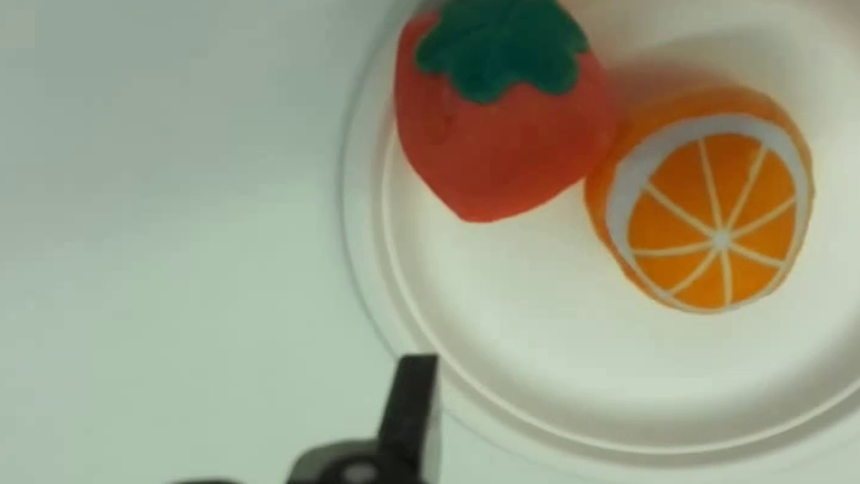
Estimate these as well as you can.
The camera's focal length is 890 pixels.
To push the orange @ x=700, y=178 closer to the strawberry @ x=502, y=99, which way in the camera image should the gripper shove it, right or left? Left.
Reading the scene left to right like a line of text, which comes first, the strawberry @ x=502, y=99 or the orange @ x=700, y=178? The strawberry.
